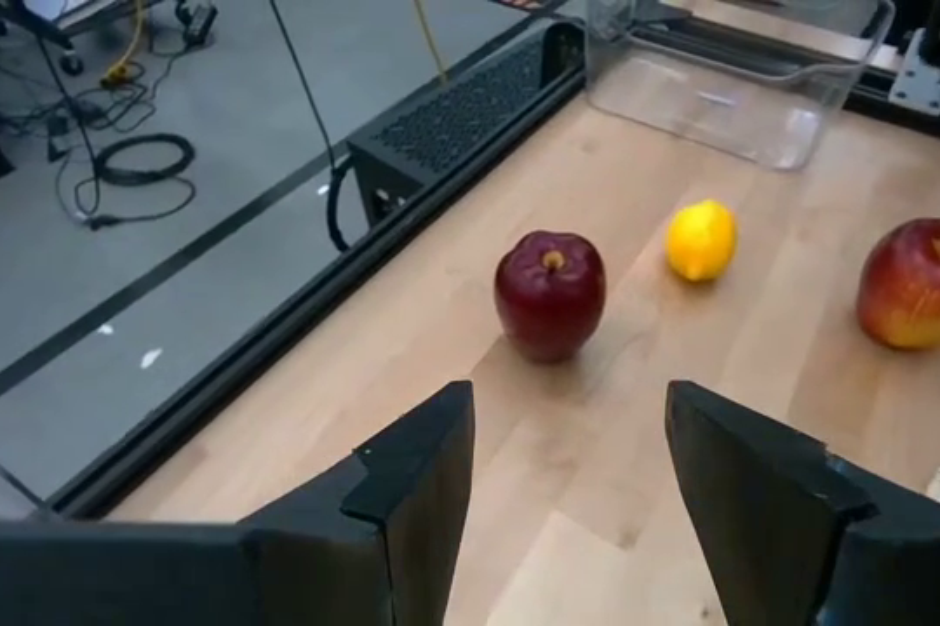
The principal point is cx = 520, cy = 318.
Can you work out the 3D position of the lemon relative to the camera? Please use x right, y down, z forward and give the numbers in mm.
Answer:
133, -68, 408
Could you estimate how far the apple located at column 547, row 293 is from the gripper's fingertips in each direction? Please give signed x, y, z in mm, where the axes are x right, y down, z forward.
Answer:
6, -34, 216
